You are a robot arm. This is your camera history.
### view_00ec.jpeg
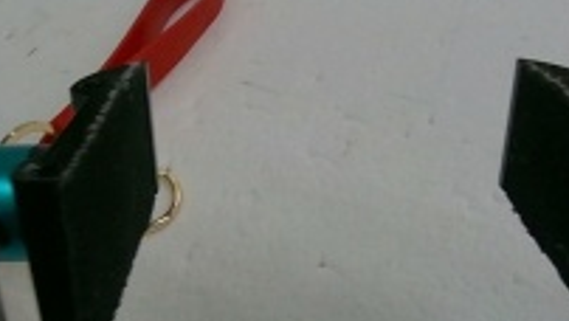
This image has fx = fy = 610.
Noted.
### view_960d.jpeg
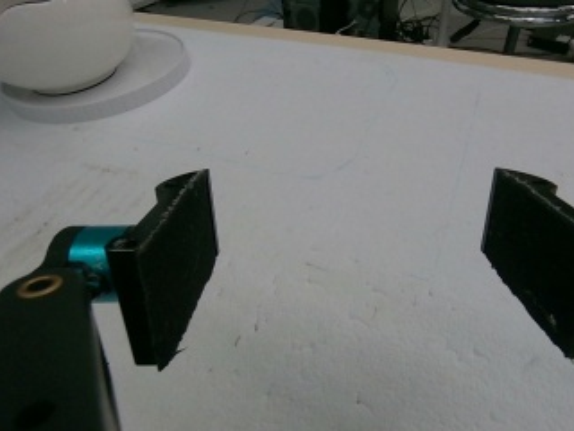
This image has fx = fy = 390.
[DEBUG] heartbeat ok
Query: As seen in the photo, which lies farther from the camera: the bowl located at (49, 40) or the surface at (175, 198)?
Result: I think the bowl located at (49, 40).
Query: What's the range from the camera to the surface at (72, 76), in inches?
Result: Roughly 13.0 inches.
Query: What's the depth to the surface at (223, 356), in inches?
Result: The surface at (223, 356) sits about 7.1 inches away.
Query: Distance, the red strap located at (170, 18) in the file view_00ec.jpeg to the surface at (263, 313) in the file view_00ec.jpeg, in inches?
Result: It's about 4.8 inches.
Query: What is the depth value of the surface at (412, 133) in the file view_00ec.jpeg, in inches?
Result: 7.9 inches.
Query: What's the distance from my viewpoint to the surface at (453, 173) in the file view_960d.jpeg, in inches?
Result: Maybe 9.8 inches.
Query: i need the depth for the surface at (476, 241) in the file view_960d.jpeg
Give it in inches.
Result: The depth is 8.2 inches.
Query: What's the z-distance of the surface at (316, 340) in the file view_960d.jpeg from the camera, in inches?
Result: Somewhere near 7.1 inches.
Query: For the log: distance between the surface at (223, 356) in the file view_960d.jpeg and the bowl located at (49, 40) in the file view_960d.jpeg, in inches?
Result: About 10.6 inches apart.
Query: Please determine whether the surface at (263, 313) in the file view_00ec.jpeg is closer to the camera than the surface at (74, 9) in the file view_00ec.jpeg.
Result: Yes
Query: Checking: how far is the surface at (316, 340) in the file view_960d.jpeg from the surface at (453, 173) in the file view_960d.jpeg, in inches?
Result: About 5.7 inches.
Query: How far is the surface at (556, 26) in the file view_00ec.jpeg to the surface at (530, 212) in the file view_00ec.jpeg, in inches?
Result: My estimate is 6.0 inches.
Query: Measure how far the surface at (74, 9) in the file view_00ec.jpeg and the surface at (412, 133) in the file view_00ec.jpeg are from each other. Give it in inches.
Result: Roughly 5.6 inches in a straight line.
